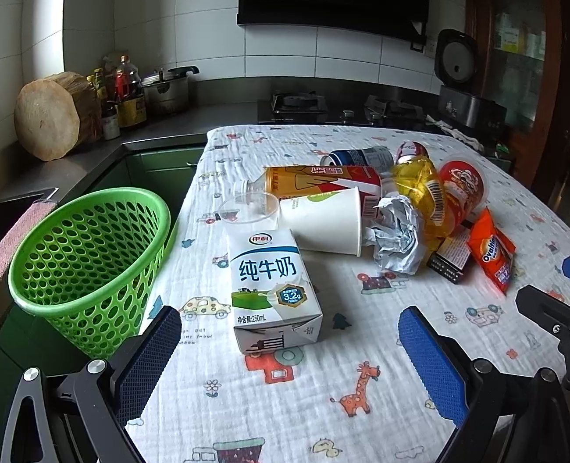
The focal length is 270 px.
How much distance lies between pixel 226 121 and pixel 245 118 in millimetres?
71

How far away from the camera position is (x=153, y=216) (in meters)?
0.377

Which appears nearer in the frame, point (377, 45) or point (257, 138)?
point (257, 138)

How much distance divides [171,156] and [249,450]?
79.9 centimetres

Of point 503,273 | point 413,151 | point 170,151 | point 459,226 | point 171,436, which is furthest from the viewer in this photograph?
point 170,151

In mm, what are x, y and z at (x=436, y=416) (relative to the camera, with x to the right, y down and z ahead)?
(113, 139, 144)

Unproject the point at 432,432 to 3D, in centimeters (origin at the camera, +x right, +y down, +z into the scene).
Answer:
(10.6, 14.6, 13.3)

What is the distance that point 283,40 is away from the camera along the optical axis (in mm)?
999

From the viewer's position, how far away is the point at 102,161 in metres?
0.595

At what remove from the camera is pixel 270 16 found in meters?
0.881

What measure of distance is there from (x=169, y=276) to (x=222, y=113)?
2.799ft

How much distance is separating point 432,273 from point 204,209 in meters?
0.303

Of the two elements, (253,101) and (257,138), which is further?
(253,101)

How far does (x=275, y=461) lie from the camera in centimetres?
12.8

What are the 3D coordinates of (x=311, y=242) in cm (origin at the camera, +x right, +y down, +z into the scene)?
(2.7, 1.1, 27.2)

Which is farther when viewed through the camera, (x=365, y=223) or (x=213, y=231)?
(x=213, y=231)

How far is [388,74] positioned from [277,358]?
1380 millimetres

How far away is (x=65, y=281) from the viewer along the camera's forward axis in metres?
0.355

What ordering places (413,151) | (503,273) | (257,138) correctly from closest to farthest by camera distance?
(503,273) < (413,151) < (257,138)

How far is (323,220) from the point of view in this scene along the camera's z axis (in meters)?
0.259

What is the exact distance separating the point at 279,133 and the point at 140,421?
2.149ft

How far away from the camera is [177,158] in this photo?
0.766 meters

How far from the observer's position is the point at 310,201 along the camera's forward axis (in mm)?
270
